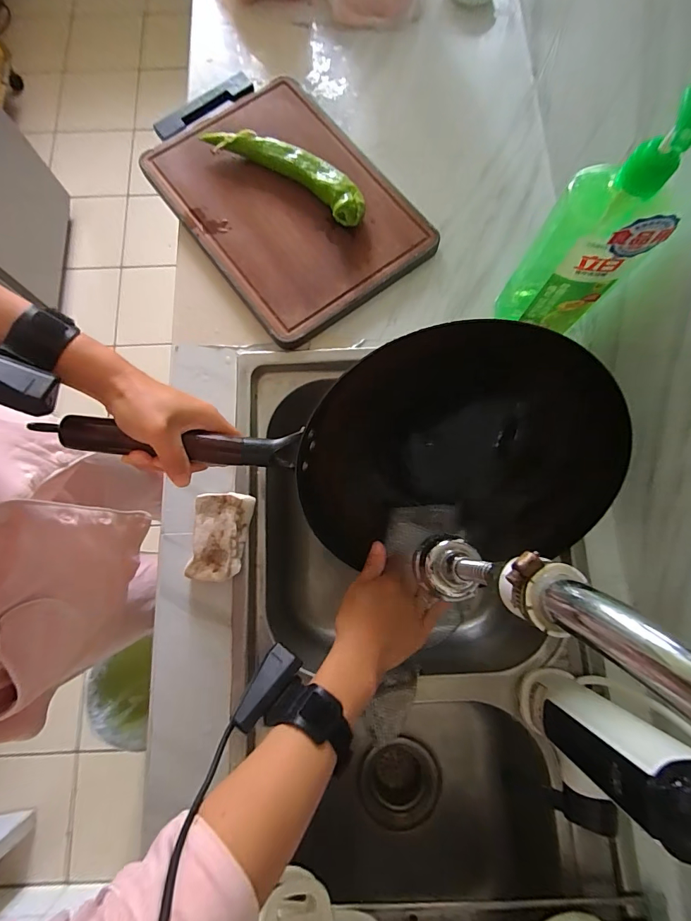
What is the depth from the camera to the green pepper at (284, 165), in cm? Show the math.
Edge pixels: (204, 133), (360, 224)
Real size parallel to the image plane ≈ 24.3 cm
Size in the image = √((360 - 204)² + (224 - 133)²) = 181 px
Focal length ≈ 410 px
Depth = focal length · real size / size in the image = 410 · 24.3 / 181 = 55.0 cm
